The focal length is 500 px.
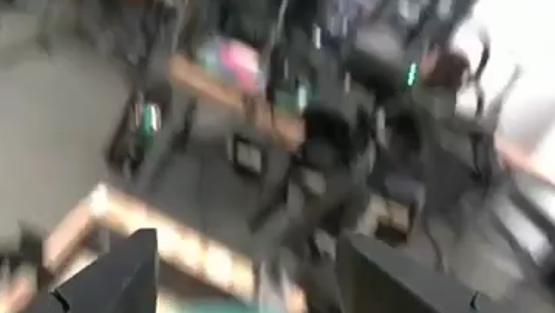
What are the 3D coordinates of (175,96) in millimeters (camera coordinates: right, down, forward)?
(-417, -241, 2002)

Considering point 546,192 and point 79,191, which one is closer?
point 79,191

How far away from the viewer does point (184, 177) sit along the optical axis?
2.661 metres

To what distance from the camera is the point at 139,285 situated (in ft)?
0.267

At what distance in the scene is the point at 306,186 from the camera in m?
0.462

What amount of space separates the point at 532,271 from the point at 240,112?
10.192 ft

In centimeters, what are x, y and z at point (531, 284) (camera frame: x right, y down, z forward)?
(187.1, 95.9, 403.7)

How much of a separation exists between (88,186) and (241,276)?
5.856 ft

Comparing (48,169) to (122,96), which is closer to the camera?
(48,169)

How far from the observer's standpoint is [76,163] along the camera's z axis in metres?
2.546

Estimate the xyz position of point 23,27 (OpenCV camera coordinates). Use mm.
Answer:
(-2079, -1066, 3858)

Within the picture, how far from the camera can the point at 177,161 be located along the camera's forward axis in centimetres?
277.8

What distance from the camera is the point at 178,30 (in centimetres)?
414.0

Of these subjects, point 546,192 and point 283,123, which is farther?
point 546,192

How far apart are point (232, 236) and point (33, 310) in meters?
2.389

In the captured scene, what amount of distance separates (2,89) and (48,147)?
0.619 m

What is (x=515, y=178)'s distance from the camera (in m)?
4.192

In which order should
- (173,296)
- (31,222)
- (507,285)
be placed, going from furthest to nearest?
(507,285)
(31,222)
(173,296)

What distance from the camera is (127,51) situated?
430.2 cm

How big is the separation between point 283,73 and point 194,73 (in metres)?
0.599

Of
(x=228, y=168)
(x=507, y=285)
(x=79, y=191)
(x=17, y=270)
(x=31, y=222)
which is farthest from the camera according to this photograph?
(x=507, y=285)

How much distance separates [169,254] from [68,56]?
3.510 meters

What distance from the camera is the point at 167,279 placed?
74.7cm
